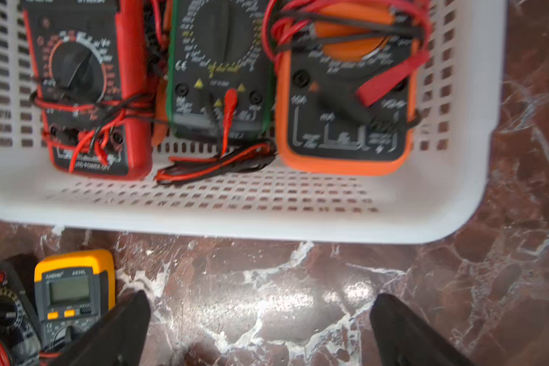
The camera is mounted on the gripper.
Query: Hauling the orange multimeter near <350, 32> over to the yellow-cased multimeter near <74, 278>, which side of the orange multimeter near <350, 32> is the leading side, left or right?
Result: left
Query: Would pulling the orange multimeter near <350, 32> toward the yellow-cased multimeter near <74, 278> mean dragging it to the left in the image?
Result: yes
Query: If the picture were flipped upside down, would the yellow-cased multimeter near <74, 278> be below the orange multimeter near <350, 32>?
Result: no
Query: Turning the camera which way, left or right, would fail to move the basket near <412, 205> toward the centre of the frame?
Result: left
